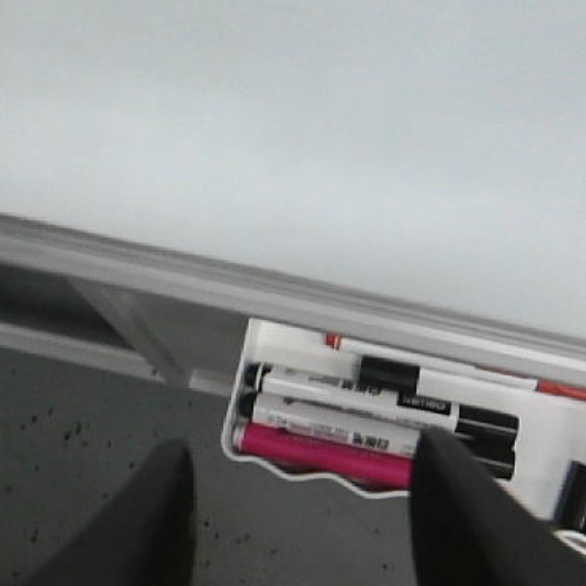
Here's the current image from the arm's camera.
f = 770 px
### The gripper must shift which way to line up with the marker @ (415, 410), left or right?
right

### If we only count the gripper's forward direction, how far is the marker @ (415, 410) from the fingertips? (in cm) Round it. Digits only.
26

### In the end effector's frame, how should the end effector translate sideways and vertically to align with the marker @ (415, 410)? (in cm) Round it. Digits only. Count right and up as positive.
6, -14

